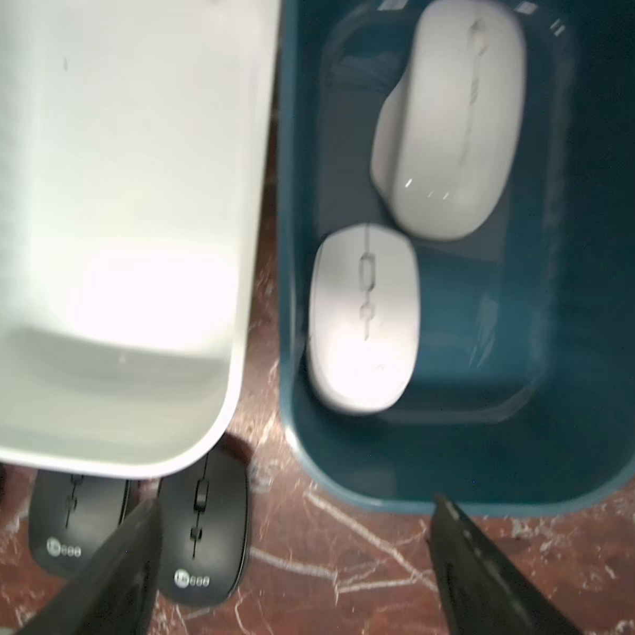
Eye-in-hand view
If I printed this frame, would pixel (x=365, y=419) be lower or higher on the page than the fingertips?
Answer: higher
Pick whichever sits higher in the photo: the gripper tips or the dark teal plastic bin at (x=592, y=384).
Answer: the dark teal plastic bin at (x=592, y=384)
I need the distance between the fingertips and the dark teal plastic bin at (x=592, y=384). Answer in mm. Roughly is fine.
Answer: 172 mm
